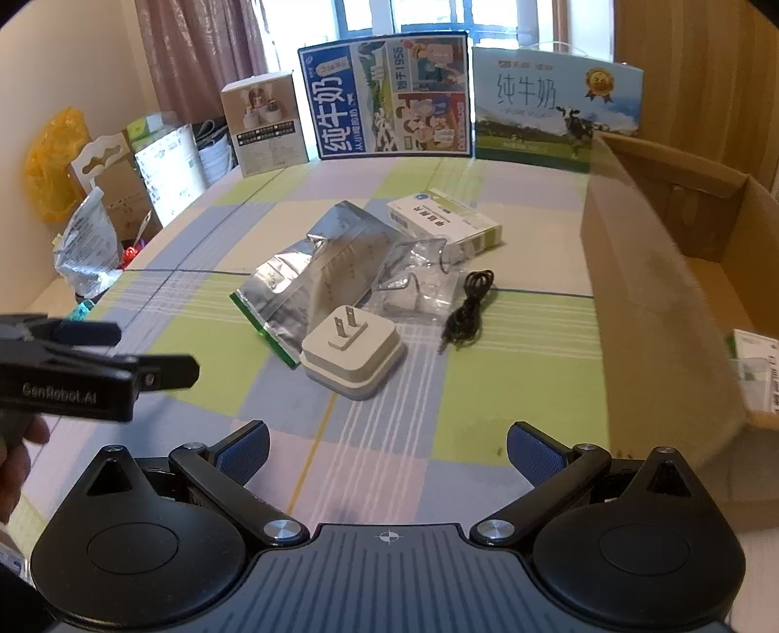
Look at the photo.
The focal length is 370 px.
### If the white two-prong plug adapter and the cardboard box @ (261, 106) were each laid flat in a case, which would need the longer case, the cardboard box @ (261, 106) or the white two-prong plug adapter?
The cardboard box.

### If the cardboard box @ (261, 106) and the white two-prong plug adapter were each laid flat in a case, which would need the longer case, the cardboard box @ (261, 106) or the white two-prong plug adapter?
The cardboard box.

